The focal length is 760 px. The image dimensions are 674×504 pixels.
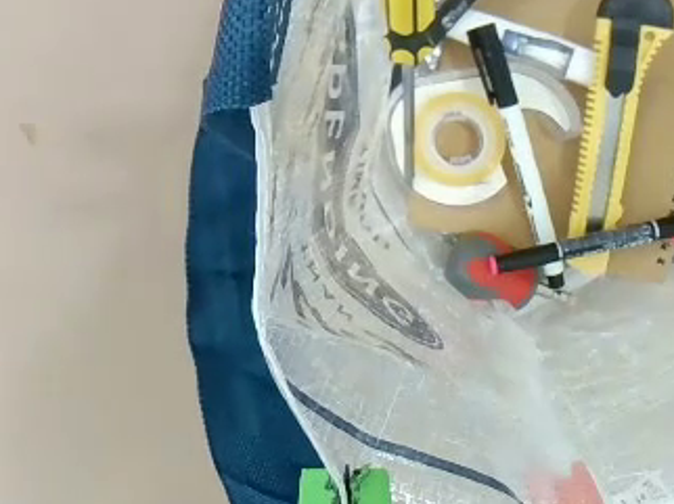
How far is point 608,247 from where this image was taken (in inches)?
14.32

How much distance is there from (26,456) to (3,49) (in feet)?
0.768

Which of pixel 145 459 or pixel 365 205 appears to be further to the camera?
pixel 145 459

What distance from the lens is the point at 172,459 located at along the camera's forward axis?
0.416 meters

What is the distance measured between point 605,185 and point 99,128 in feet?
0.853

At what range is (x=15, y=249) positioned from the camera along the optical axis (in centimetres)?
39.4

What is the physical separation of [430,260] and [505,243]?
0.133 ft

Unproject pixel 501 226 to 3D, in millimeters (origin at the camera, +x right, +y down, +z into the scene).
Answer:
(85, -14, 386)

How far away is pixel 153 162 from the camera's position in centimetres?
39.0

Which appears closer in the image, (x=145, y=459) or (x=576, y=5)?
(x=576, y=5)

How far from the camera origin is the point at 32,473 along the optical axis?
41.4cm

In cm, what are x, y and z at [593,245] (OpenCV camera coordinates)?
(12.6, -0.5, 36.1)

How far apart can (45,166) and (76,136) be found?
24mm

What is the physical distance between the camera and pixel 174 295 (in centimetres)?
40.1

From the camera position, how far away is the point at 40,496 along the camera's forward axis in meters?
0.416

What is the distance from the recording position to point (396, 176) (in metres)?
0.377

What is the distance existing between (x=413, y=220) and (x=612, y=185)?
0.334ft

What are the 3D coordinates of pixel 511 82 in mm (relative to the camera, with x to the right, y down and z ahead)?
(82, -82, 350)

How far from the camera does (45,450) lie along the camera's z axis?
412 mm

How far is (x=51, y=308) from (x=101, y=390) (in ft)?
0.177
